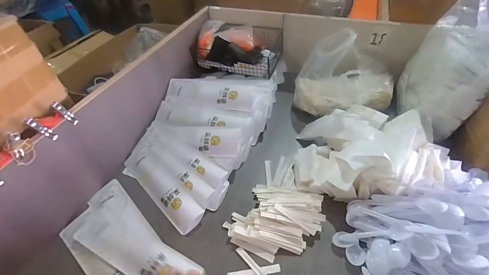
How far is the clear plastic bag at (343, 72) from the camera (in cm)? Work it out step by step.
Edge pixels: (295, 80), (393, 80)
Actual size ≈ 25.8 cm
Size in pixels = 393 − 295 = 98 px
Focal length ≈ 260 px
Depth = focal length × actual size ÷ size in pixels = 260 × 25.8 ÷ 98 = 68.4 cm
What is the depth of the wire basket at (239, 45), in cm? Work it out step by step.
Edge pixels: (196, 43), (281, 54)
Actual size ≈ 28.1 cm
Size in pixels = √((281 − 196)² + (54 − 43)²) = 86 px
Depth = focal length × actual size ÷ size in pixels = 260 × 28.1 ÷ 86 = 85.0 cm
